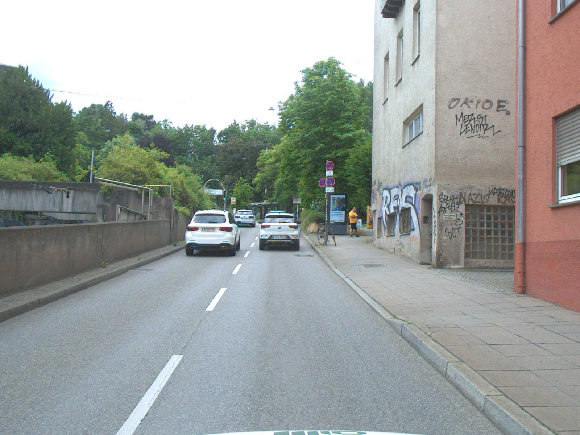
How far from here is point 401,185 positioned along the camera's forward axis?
20.5 m

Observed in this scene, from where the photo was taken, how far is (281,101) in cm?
4760

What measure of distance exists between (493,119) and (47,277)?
1213 cm

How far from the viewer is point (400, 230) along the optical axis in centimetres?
2028

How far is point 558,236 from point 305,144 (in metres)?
29.8

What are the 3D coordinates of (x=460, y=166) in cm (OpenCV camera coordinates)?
(471, -135, 1618)

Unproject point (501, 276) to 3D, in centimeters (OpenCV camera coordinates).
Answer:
(479, 127, 1330)

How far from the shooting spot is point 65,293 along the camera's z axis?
10.6m

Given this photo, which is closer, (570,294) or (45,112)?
(570,294)

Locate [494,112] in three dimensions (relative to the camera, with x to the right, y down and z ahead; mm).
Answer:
(5699, -2798, 16308)

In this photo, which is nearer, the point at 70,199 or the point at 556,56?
the point at 556,56

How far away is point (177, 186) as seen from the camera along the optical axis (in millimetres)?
30757

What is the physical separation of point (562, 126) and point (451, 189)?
21.3ft

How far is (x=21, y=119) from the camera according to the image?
59.4m

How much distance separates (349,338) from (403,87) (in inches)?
576

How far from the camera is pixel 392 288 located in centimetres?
1202

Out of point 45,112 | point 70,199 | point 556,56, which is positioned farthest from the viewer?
point 45,112

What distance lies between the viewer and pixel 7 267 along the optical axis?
30.6 ft

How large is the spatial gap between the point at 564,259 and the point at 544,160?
1706 millimetres

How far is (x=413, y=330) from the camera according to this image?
7.36 metres

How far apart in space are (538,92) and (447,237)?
622 cm

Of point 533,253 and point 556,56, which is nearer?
point 556,56

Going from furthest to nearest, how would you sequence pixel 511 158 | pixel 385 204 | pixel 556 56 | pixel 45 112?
pixel 45 112
pixel 385 204
pixel 511 158
pixel 556 56
